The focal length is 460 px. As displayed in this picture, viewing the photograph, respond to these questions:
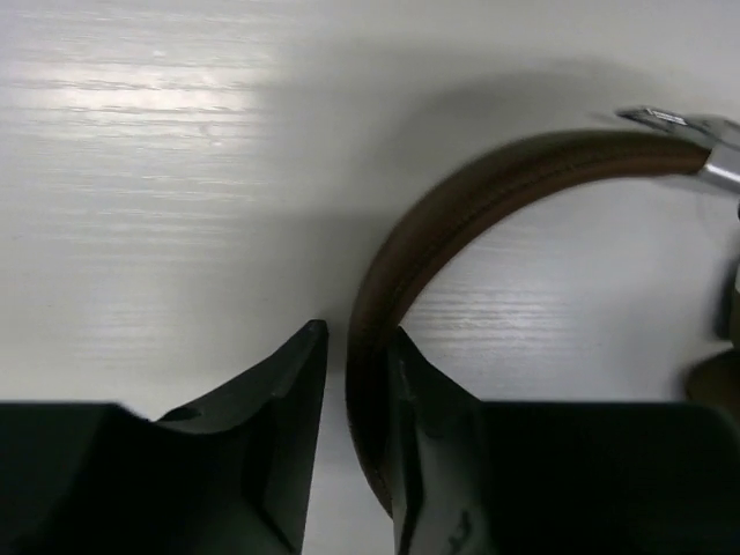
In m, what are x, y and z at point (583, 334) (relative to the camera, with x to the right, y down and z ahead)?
(0.078, 0.019, 0.164)

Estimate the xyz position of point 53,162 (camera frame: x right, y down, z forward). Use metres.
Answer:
(-0.086, -0.033, 0.122)

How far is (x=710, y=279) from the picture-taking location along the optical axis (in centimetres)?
16.4

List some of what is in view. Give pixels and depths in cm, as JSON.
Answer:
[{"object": "brown headband", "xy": [486, 185], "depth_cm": 11.5}]

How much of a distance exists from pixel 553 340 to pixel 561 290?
0.76 inches

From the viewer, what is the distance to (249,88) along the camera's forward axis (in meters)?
0.123

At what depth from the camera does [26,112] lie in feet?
0.386

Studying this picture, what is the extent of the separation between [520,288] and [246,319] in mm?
92

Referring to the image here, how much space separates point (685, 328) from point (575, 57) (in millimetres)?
109

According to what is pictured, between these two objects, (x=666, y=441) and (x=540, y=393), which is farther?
(x=540, y=393)

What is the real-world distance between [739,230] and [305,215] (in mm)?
152

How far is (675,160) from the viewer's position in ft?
0.369

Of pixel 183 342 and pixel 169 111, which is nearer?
pixel 169 111

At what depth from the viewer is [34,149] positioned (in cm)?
12.1

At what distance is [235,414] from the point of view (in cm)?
7.4

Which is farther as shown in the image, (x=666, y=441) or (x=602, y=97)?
(x=602, y=97)

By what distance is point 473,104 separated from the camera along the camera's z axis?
0.133 metres

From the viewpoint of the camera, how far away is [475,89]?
0.431 feet
